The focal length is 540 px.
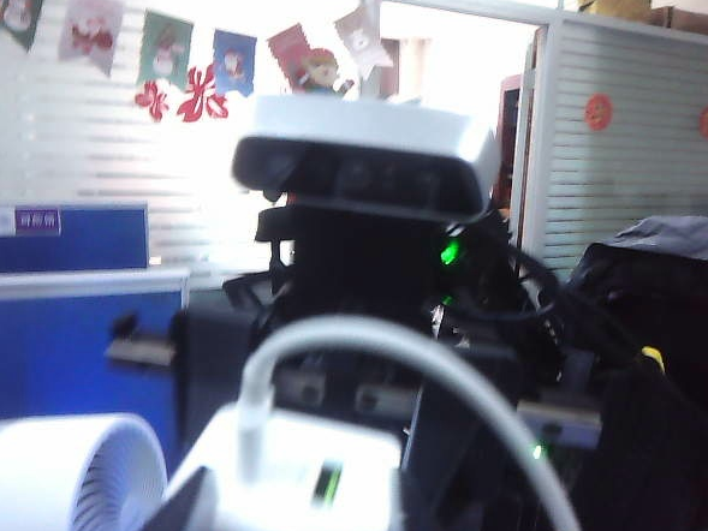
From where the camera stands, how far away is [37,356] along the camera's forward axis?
0.654m

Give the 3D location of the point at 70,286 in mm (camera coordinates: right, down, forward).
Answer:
(-340, 25, 659)

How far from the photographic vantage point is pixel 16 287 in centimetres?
63.8

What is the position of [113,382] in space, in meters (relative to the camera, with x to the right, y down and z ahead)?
(-0.301, 0.147, 0.689)

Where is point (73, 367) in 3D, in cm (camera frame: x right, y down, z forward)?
(-34.1, 12.4, 67.0)

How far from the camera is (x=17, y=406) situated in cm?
65.4

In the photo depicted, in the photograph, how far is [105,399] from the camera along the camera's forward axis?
2.257 ft

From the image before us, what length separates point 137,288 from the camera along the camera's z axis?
2.251 feet

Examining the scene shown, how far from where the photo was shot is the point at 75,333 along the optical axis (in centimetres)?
66.6

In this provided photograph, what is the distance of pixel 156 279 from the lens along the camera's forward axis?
2.272 feet

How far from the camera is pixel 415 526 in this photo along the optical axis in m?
0.082

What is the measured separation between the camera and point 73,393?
2.212 ft
